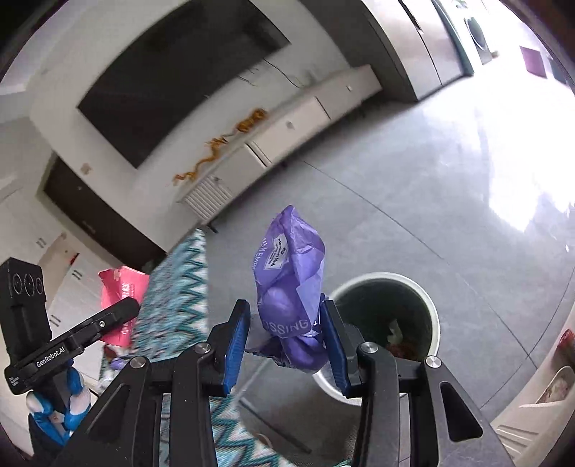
please estimate depth for the spot at 149,382
Answer in centimetres.
Maybe 5.9 cm.

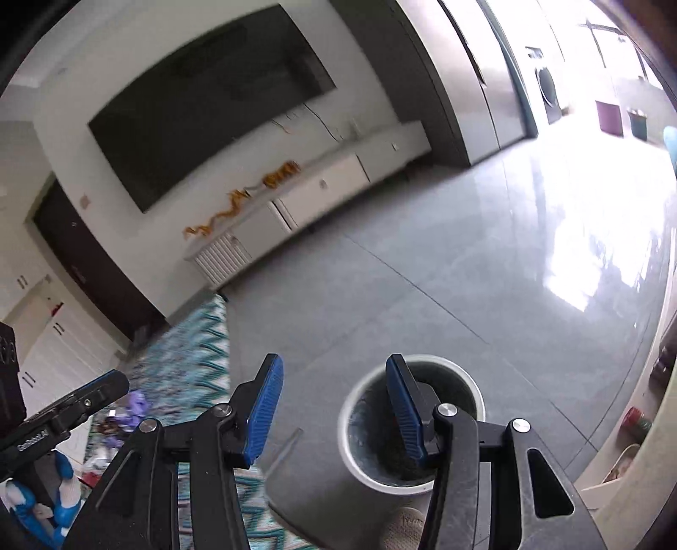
please estimate depth for the spot at 328,440
Answer in centimetres.
Maybe 72.3 cm.

